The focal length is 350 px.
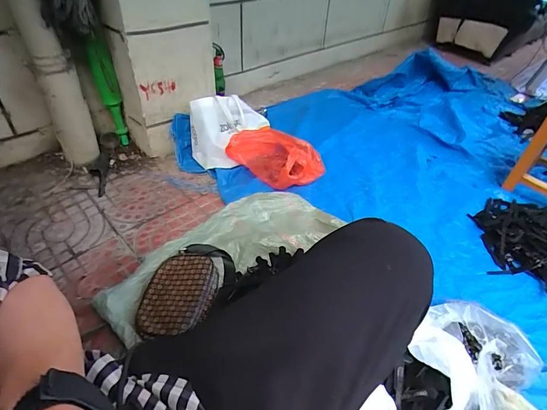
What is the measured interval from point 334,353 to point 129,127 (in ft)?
3.848

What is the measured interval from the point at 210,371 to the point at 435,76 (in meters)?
1.694

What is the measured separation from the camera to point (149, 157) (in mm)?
1235

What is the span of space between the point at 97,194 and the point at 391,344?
101.4 cm

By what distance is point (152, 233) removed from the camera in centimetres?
100.4

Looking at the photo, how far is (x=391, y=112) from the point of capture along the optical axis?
1.585 meters

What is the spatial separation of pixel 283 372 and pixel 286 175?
79.9 cm

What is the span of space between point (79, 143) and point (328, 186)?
0.829m

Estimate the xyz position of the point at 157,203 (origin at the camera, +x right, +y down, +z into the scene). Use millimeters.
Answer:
(-366, -5, 1101)

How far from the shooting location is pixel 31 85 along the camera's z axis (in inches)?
39.51

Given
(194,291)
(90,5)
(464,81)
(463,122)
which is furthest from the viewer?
(464,81)

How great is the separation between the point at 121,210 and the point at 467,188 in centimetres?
115.5

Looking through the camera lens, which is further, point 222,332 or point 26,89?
point 26,89

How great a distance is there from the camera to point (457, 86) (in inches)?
70.45

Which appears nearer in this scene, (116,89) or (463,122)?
(116,89)

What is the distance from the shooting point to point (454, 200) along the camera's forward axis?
1.184 metres

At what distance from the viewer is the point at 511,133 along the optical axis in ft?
4.906

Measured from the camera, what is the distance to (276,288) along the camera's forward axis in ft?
1.175

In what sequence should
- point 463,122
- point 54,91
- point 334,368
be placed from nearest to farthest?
point 334,368, point 54,91, point 463,122

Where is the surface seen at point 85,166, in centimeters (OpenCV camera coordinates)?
(-63.0, -12.8, 116.4)

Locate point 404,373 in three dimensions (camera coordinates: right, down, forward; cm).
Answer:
(25.1, 32.4, 66.8)

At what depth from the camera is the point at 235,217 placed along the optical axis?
104.0 cm

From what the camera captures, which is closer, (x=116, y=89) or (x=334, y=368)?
(x=334, y=368)
